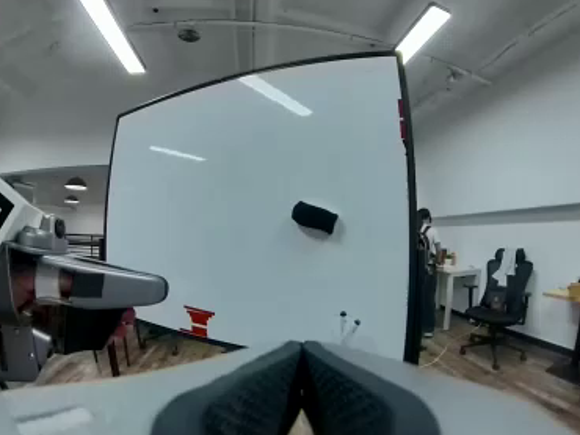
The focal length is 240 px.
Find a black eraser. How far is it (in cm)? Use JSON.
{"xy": [317, 219], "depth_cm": 60.4}
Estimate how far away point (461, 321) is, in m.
2.71
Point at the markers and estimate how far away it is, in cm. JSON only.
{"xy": [355, 325], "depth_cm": 59.8}
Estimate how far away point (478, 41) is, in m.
1.94
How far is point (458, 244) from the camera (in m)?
3.21
